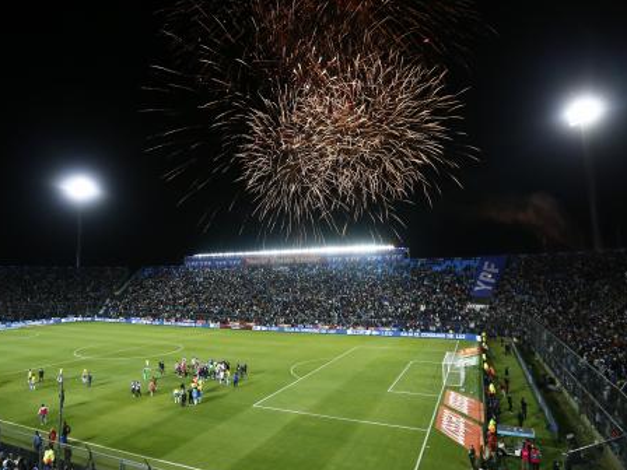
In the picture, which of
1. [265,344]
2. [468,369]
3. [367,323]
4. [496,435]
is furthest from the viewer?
[367,323]

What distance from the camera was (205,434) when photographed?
81.5 ft

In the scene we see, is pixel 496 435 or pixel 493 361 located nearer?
pixel 496 435

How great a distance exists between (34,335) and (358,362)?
4221 cm

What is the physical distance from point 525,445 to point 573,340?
825 inches

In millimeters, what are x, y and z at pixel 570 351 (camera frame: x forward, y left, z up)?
(29247, -13760, -6309)

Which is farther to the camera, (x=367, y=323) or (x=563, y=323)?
(x=367, y=323)

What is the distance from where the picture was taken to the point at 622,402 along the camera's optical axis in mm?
19520

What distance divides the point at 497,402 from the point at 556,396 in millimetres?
5921

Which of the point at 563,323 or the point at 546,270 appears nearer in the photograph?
the point at 563,323

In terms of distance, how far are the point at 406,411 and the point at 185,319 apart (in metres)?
52.8

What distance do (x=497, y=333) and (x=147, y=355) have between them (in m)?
36.4

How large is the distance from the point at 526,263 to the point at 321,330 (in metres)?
27.5

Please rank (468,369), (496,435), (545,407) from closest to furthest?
(496,435), (545,407), (468,369)

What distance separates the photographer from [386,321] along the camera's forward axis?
64634 millimetres

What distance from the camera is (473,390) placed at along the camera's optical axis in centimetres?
3401

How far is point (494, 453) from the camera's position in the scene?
2169 cm

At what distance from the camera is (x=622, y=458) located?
16.8 metres

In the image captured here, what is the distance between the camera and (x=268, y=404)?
30.3m

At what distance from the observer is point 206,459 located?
856 inches

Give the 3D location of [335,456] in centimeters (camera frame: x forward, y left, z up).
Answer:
(2250, -89, -957)

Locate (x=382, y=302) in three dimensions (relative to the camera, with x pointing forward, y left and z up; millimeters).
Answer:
(69262, -9001, -8990)

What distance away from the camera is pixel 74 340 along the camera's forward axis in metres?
56.9
